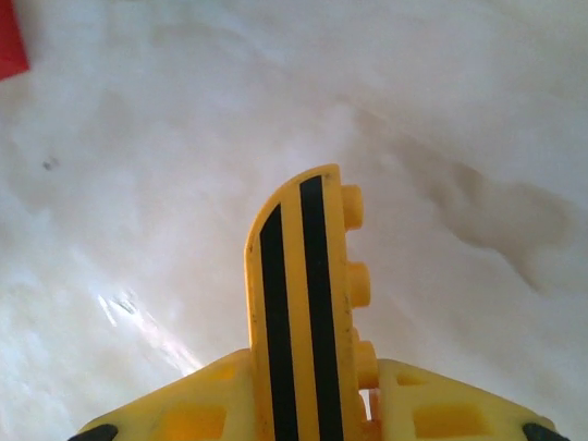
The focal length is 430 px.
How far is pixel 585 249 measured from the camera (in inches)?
4.95

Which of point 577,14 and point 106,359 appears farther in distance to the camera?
point 106,359

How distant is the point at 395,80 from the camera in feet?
0.442

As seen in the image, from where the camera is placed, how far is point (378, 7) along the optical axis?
135mm

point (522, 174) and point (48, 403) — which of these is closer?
point (522, 174)

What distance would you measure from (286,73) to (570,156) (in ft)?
0.302

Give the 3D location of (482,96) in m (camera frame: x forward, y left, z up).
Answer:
(0.130, -0.059, 0.039)

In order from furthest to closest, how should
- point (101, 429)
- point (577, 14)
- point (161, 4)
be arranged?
point (161, 4) → point (577, 14) → point (101, 429)

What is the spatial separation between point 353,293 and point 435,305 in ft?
0.207

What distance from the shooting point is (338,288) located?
0.079 meters

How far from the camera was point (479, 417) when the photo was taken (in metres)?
0.068

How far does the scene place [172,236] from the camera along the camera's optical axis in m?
0.147

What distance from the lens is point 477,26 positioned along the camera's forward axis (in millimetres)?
130

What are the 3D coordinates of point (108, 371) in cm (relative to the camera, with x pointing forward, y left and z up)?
(15.1, 6.5, -5.3)

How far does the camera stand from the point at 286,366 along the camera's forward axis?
0.079 metres

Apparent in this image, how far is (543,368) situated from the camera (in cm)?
12.8

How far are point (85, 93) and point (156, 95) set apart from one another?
2.7cm

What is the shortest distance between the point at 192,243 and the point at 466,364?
9.7cm

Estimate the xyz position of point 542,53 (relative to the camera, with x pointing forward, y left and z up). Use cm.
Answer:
(12.7, -7.6, 5.1)

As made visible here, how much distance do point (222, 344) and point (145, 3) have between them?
0.120 metres

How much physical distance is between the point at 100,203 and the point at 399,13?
119 millimetres

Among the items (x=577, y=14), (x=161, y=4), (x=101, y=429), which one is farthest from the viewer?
(x=161, y=4)

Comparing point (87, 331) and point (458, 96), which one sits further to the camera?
point (87, 331)
